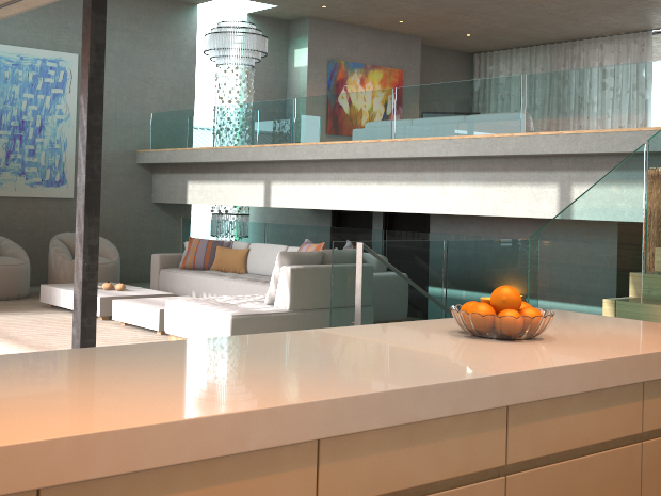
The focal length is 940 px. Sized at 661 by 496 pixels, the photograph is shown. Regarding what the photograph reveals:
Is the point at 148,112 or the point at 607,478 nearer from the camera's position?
the point at 607,478

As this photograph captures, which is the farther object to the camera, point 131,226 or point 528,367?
point 131,226

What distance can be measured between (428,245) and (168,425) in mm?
6794

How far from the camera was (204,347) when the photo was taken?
2.54 meters

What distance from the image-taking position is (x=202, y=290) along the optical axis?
1088 cm

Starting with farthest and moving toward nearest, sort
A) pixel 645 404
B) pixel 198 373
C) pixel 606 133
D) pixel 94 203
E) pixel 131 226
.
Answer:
1. pixel 131 226
2. pixel 606 133
3. pixel 94 203
4. pixel 645 404
5. pixel 198 373

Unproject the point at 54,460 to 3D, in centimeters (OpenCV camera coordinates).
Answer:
(-45, 35, 155)

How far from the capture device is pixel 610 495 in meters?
2.69

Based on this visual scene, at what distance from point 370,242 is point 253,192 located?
4.48m

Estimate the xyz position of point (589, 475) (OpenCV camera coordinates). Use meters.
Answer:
(0.69, 0.60, 2.62)

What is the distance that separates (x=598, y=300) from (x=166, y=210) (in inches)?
353

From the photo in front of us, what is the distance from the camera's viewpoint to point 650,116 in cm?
793

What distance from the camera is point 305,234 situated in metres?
12.2

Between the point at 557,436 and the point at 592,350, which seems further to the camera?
the point at 592,350

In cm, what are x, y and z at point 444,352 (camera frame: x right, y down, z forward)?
(31, 28, 262)

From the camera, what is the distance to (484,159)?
9.34 meters

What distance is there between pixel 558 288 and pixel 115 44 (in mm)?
9256

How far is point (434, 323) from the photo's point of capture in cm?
323

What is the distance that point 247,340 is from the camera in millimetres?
2686

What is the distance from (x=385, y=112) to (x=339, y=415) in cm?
846

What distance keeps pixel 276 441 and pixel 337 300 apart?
584 cm

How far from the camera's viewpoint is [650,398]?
2.81 m

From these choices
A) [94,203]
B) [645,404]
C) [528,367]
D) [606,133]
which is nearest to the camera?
[528,367]
